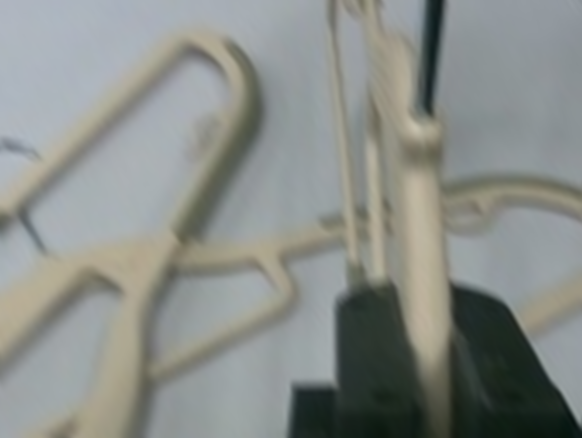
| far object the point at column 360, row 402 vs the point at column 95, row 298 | point at column 95, row 298 |
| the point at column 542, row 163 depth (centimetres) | 32.7 |
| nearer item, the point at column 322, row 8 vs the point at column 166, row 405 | point at column 166, row 405 |
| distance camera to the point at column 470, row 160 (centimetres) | 33.0 |
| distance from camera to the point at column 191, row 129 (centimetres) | 35.4 |
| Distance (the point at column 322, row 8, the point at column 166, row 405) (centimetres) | 23.0 |
